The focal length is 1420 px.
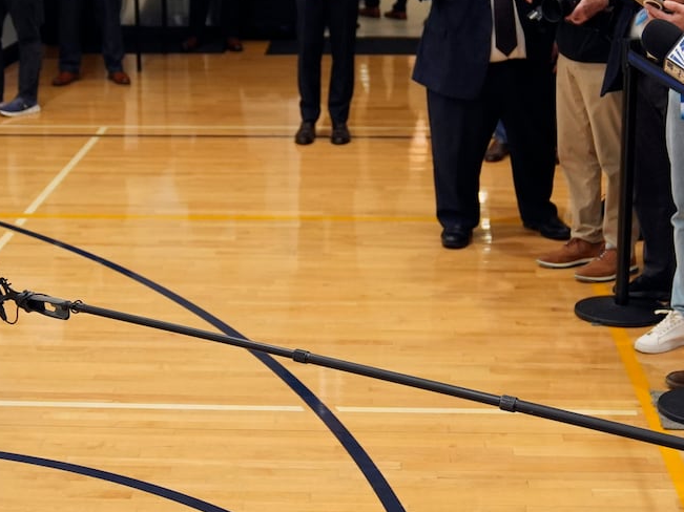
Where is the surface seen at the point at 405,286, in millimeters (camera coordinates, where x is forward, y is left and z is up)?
(6035, -268, -130)

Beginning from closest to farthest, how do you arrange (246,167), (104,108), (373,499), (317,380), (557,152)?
1. (373,499)
2. (317,380)
3. (557,152)
4. (246,167)
5. (104,108)

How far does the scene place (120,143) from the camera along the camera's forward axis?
8.58 meters

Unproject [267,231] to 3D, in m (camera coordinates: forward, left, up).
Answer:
(6.80, 0.36, 0.12)

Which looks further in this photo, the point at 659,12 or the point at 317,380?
the point at 317,380

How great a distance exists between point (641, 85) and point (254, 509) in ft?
7.85

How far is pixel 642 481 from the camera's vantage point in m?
4.25

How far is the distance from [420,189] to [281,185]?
0.75m

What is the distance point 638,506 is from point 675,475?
266 mm

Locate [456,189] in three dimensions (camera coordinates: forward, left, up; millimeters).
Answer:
(6542, -530, 309)

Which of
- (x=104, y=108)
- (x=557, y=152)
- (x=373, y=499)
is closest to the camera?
(x=373, y=499)

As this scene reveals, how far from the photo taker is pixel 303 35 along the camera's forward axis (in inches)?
337

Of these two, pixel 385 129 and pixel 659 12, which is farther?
pixel 385 129

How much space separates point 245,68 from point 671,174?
6.30m

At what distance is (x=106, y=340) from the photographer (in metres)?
5.45

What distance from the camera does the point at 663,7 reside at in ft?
13.9

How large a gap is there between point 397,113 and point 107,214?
2.91 metres

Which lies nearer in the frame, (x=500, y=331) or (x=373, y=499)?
(x=373, y=499)

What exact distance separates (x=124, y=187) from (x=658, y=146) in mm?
3115

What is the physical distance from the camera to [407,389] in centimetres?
500

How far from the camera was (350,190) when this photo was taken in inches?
297

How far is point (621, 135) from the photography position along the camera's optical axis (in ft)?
17.9

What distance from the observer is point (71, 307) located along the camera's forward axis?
340cm
